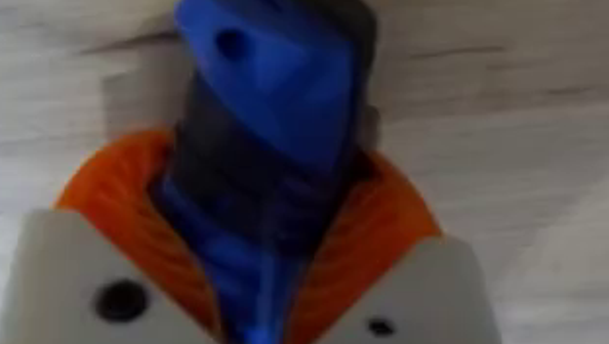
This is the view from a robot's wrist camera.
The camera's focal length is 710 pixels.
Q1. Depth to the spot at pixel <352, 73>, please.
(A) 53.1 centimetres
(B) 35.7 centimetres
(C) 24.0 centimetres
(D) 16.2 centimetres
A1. D

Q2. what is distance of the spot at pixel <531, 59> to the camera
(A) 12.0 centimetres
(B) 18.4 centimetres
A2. B

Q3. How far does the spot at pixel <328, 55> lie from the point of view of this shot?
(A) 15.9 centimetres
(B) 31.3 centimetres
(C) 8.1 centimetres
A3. A

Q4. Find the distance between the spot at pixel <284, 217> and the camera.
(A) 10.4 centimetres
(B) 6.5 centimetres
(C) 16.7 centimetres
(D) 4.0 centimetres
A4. C

